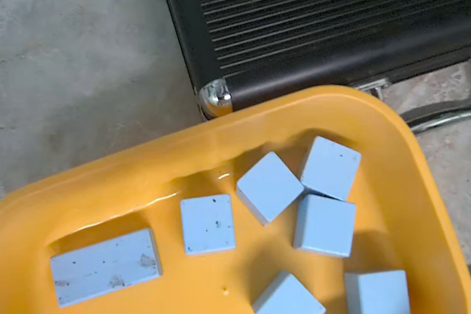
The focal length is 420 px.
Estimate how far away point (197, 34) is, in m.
0.226
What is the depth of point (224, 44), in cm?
22.4
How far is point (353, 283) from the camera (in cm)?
25.4
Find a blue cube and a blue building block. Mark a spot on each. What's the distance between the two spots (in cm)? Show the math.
Blue cube: at (270, 188), depth: about 24.9 cm
Blue building block: at (377, 292), depth: about 24.5 cm
Offset in the image plane: about 8.5 cm
Depth offset = 24.9 - 24.5 = 0.4 cm
Distance = sqrt(offset in the image plane^2 + depth offset^2) = sqrt(8.5^2 + 0.4^2) = 8.5 cm
